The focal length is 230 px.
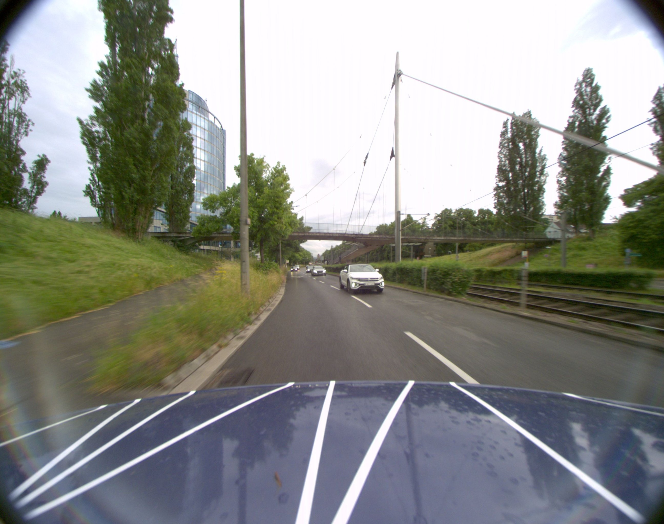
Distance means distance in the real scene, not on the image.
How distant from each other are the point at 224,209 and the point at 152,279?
374 inches

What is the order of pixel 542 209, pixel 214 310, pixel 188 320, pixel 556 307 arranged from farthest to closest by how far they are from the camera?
pixel 542 209 → pixel 556 307 → pixel 214 310 → pixel 188 320

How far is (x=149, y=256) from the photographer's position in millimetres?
14035

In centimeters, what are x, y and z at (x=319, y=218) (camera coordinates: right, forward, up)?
(-212, 3504, 699)

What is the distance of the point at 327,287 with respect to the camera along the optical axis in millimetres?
16000

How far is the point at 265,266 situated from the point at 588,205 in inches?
1912

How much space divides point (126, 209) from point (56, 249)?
8.62 m

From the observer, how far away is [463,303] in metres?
8.79

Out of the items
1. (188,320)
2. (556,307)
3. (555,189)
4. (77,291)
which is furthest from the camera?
(555,189)

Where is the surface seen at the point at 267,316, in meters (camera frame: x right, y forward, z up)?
(-2.10, 7.40, -1.64)

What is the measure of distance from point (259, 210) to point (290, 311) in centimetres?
1177

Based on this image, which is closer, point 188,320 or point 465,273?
point 188,320

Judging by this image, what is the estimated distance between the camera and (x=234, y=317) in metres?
5.07

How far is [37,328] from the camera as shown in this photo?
4.87 metres

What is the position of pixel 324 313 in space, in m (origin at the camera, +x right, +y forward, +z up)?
(-0.30, 7.74, -1.61)

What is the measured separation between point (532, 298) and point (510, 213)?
161 ft

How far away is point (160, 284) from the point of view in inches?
419

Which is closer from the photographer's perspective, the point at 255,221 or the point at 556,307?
the point at 556,307

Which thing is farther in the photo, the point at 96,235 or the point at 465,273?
the point at 96,235

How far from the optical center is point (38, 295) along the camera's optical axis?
573cm

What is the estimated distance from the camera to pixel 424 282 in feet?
36.9

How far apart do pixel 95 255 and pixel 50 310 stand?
7203 mm

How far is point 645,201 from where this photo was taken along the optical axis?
88.1 ft
